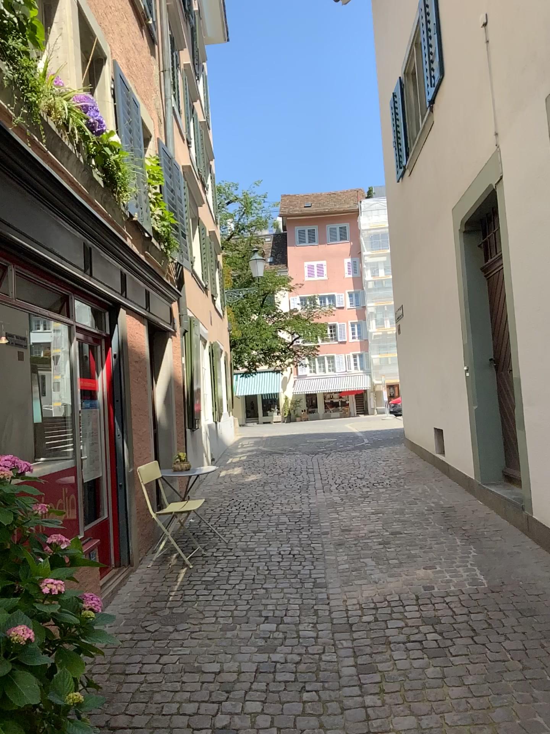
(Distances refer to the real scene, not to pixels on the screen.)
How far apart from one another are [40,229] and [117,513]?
2.38m

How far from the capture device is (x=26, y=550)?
2.01 metres

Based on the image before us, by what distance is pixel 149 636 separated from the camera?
355 cm

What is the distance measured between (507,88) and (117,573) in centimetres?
469

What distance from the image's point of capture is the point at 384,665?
3.08 meters

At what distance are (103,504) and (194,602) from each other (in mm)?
1145

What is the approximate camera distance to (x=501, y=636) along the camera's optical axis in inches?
129

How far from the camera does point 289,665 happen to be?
315 cm

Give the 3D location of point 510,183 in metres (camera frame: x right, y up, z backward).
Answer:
(1.83, 1.42, -4.79)

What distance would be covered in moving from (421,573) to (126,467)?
243 centimetres

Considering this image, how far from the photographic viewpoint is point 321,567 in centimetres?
463

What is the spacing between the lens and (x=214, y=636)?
139 inches

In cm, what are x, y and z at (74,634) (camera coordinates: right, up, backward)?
(-69, -92, -209)

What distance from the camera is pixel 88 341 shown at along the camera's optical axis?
441 centimetres

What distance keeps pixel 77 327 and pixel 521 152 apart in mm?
3469

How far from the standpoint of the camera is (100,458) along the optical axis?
463 centimetres

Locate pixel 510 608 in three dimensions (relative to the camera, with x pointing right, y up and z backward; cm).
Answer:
(138, -144, -362)
